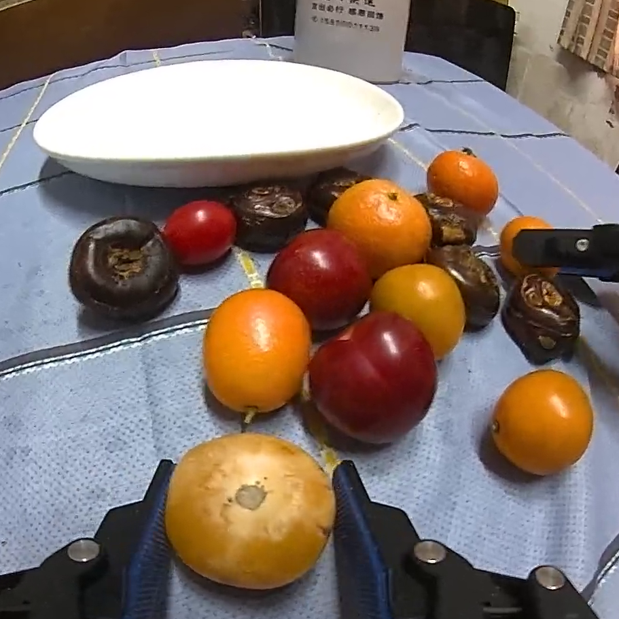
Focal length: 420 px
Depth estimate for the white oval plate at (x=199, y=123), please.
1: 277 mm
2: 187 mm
1: 277 mm

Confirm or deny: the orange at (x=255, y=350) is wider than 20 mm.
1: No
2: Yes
2: Yes

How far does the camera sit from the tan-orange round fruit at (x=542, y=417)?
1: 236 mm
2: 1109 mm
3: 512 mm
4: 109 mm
4: 109 mm

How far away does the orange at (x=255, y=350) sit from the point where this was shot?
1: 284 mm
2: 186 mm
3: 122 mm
3: 122 mm

